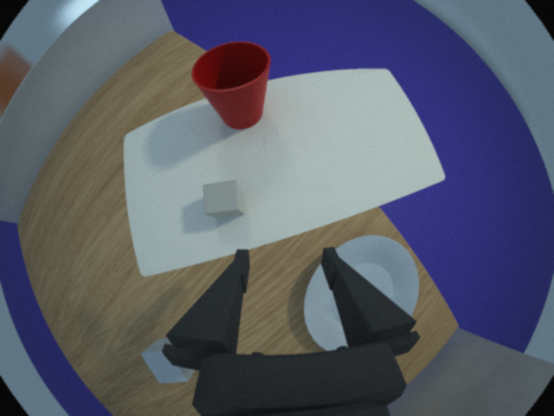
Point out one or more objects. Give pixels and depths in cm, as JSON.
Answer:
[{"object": "cup", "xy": [231, 74], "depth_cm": 23.6}, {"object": "plate", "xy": [376, 268], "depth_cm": 24.8}, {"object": "block", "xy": [223, 199], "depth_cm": 21.9}]

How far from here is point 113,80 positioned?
0.999 feet

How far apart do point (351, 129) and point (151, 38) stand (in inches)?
21.83

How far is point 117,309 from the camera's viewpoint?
23.6cm

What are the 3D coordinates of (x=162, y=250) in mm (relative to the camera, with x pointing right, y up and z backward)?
(-165, -62, -252)

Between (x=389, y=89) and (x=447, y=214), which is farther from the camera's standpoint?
(x=447, y=214)

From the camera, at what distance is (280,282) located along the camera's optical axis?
249 mm

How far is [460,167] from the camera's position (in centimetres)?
106.4

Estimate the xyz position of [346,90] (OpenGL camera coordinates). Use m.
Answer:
(0.121, 0.203, -0.293)

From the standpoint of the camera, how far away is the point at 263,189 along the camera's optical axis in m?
0.266

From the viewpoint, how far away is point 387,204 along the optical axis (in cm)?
101.5

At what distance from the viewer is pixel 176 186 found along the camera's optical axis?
266mm

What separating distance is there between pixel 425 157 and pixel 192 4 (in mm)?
2831

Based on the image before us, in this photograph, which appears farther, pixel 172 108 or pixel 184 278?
pixel 172 108

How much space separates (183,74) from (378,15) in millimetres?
2614

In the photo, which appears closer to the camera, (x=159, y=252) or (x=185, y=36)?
(x=159, y=252)

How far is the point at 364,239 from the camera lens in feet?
0.783

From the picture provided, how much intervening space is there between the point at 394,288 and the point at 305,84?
1.152ft
